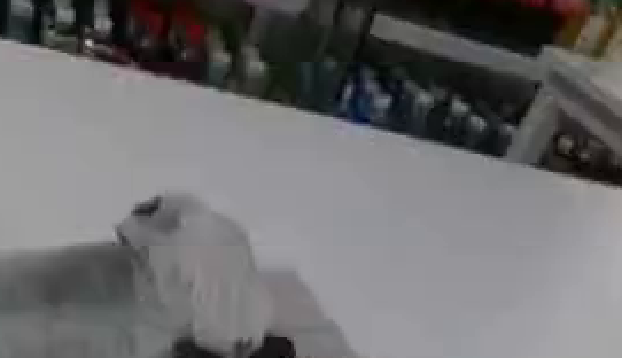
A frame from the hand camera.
Q1. Estimate the distance from the camera to the spot at pixel x=618, y=294.
A1. ~1.7 feet.

Q2. Looking at this photo, what's the depth of the spot at pixel x=558, y=230?
A2. ~1.9 feet.

Q3. closer to camera: the spot at pixel x=512, y=113 or the spot at pixel x=288, y=3?
A3. The spot at pixel x=288, y=3.

Q4. farther from camera: the spot at pixel x=547, y=51 or the spot at pixel x=565, y=138?
A4. The spot at pixel x=565, y=138.

